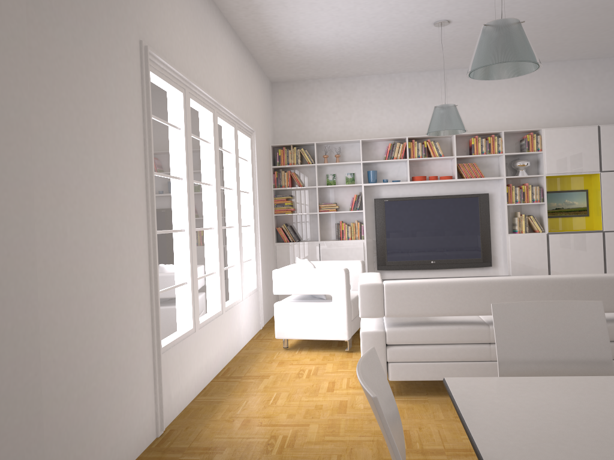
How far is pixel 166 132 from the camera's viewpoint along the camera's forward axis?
12.8 feet

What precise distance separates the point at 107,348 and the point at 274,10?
3937mm

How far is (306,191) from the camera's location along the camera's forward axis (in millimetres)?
8122

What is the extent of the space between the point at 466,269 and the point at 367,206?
5.65 feet

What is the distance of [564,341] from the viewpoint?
7.62 feet

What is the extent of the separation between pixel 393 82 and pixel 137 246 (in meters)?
5.82

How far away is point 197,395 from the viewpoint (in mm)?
4165

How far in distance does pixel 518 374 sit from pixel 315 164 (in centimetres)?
576

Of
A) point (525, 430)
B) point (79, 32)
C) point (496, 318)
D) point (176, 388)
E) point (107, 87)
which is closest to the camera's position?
point (525, 430)

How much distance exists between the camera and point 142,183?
131 inches

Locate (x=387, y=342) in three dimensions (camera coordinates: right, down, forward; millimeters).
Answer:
(592, 918, 3929)

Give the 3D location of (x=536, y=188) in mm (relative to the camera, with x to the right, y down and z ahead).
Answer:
(3236, -422, 7501)

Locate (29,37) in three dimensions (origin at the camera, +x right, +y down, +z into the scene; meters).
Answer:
(-1.17, -0.77, 2.25)

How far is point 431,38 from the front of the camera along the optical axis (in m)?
6.50

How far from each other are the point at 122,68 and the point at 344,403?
270 cm

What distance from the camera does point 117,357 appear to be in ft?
9.51

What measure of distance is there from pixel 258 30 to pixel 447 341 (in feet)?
13.2

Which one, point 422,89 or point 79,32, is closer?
point 79,32

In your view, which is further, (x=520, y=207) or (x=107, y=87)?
(x=520, y=207)

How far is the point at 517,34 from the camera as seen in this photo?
130 inches

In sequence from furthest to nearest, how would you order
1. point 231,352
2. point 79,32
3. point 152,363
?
point 231,352 → point 152,363 → point 79,32

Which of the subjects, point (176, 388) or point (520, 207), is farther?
point (520, 207)

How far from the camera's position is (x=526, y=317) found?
93.4 inches
